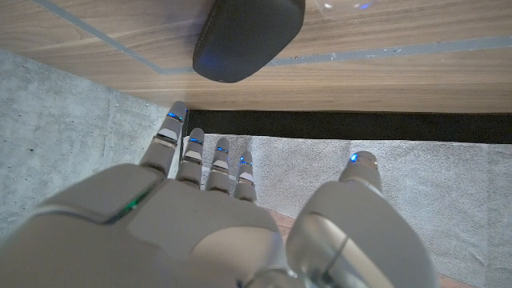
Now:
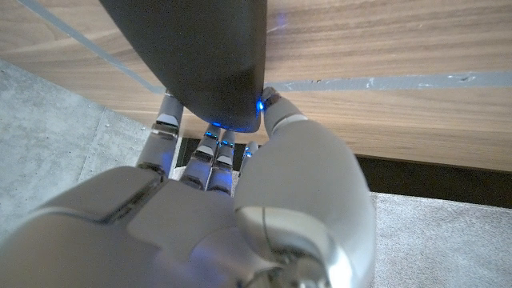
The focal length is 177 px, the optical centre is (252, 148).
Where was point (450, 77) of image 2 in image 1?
[385, 50]
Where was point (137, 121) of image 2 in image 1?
[141, 98]
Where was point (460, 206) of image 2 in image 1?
[412, 144]
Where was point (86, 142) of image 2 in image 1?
[102, 122]
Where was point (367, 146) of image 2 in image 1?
[345, 103]
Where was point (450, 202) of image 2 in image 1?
[405, 141]
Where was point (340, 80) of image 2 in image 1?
[311, 56]
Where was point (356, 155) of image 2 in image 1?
[337, 111]
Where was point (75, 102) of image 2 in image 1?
[86, 86]
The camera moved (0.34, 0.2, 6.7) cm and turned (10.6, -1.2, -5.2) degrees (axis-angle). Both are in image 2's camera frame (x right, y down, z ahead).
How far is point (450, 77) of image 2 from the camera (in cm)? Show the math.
Same point in image 1: (385, 50)
Lens distortion: small, but non-square pixels can throw off triangulation
Depth by eye ~ 13.6 cm
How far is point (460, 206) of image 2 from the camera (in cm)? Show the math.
Same point in image 1: (412, 144)
Lens distortion: small
Corrected for the turn = (412, 144) rotated by (-10.6, 1.2, 5.2) degrees = (421, 193)
Parallax in x = 421 - 460 = -39 px
Pixels from centre = 421 - 252 = 169 px
Depth = (focal length * move right - pixels from centre * move ahead) / parallax = (177 * 0.34 - 169 * 6.7) / (-39) = (60.18 - 1132.3) / (-39) = -1072.12 / (-39) = 27.5 cm
